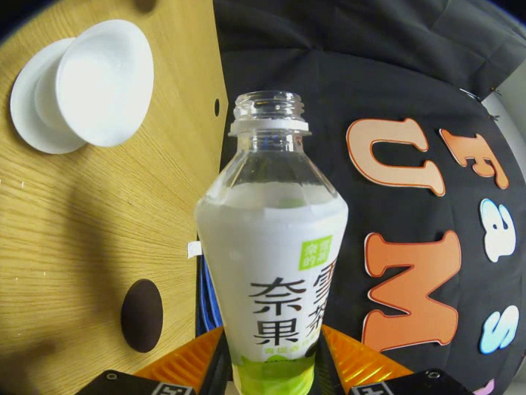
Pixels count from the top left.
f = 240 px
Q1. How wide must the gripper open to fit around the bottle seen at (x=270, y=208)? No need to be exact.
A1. Approx. 5 cm.

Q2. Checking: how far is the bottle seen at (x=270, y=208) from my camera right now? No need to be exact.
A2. Approx. 7 cm.

